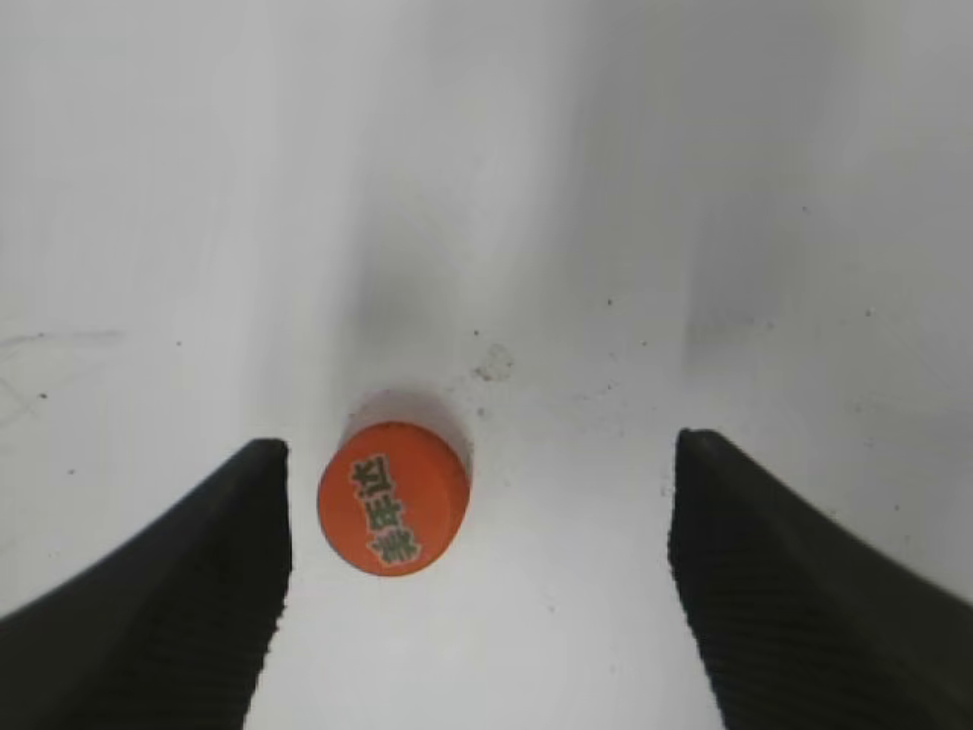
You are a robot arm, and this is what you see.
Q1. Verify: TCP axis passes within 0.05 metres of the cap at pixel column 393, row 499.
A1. Yes

